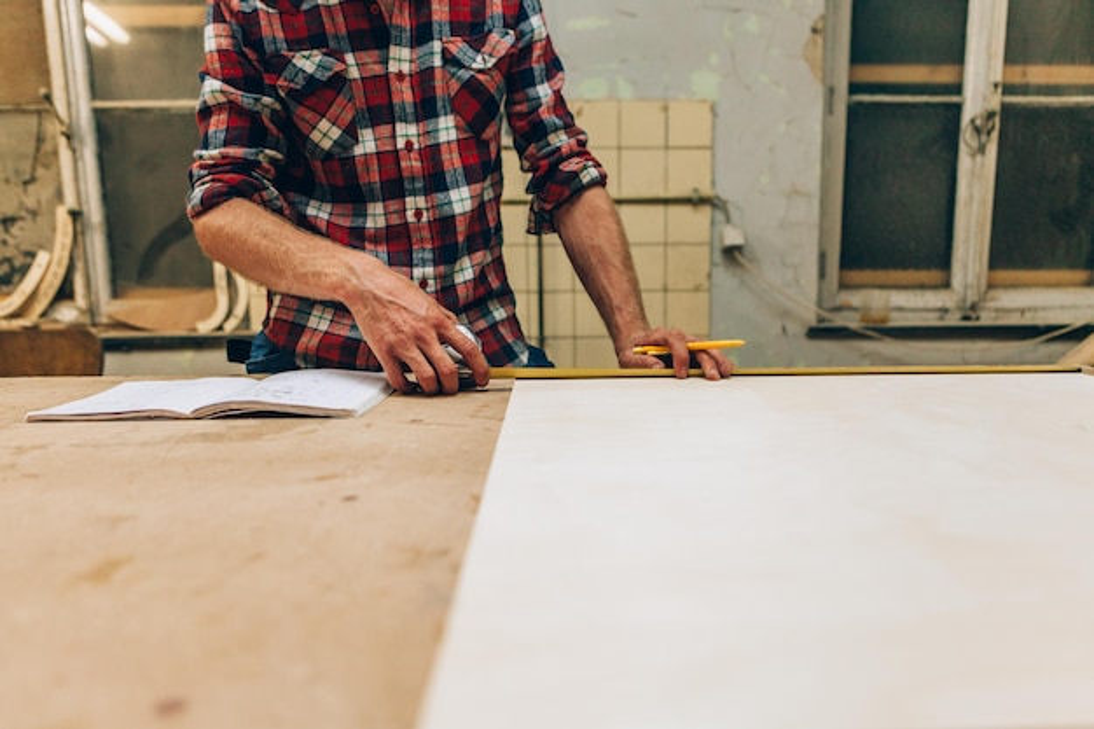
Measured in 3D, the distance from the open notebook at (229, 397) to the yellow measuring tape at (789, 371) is 72.8 centimeters.
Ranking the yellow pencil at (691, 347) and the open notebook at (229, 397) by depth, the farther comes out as the yellow pencil.
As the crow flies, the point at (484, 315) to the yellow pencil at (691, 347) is 38.5 centimeters.
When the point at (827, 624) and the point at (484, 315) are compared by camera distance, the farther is the point at (484, 315).
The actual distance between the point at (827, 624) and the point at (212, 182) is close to 105.5 centimeters.
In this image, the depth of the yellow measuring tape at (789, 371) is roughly 118.6 centimeters.
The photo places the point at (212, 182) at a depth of 123.2 centimeters.
